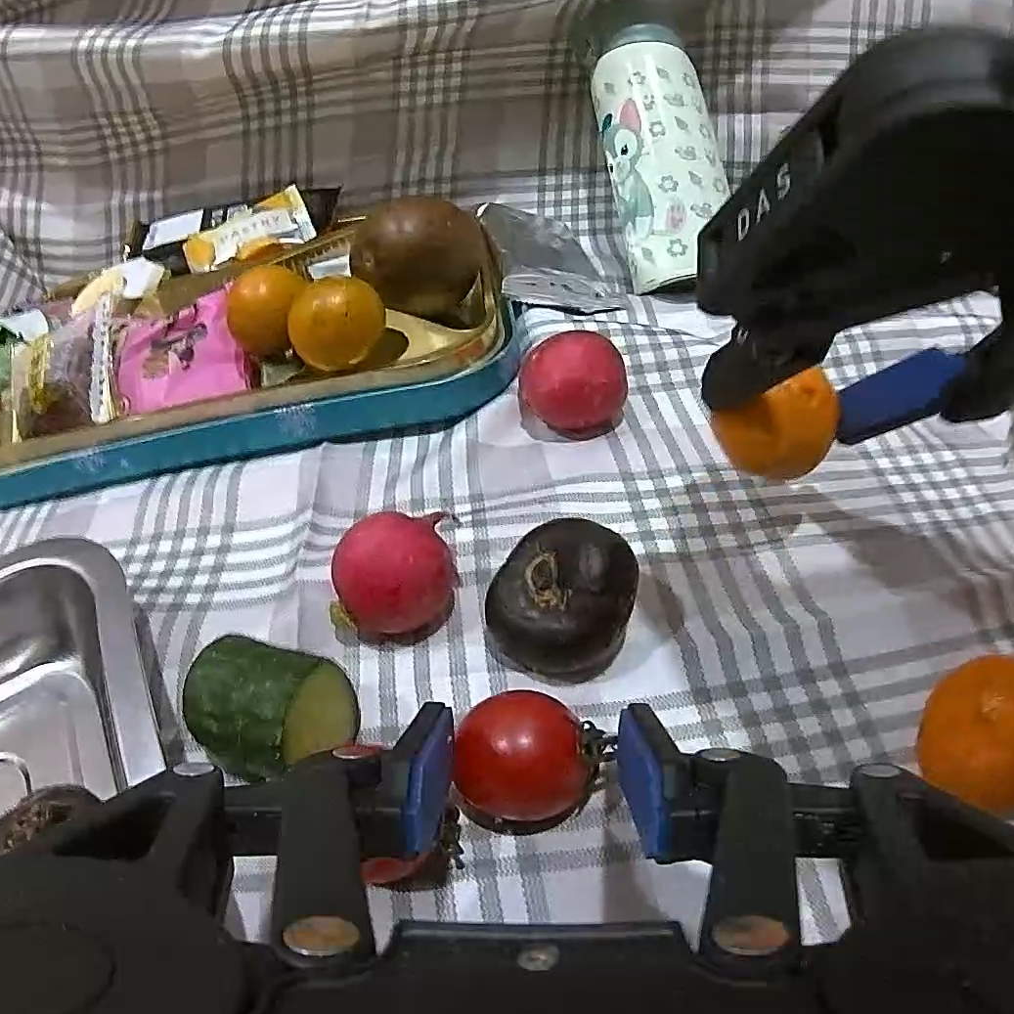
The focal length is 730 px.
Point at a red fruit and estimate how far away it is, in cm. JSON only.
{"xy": [523, 767], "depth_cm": 15.5}
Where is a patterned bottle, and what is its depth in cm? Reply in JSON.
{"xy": [648, 100], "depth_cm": 33.4}
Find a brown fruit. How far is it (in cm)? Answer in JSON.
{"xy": [420, 245], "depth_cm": 29.7}
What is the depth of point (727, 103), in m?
0.379
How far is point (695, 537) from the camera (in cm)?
24.1
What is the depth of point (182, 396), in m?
0.274
